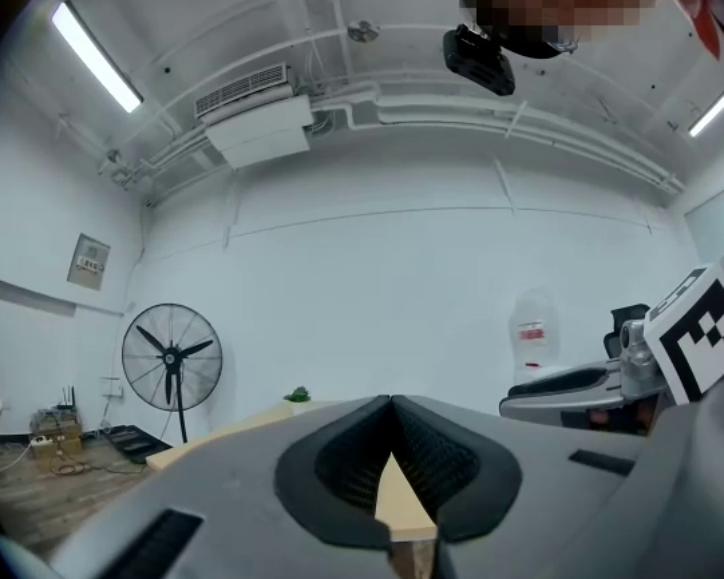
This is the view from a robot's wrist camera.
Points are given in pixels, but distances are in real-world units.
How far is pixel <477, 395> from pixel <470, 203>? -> Looks like 1.49 m.
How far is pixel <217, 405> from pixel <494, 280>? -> Looks like 2.37 m.
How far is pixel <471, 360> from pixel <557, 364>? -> Looks like 0.57 m.
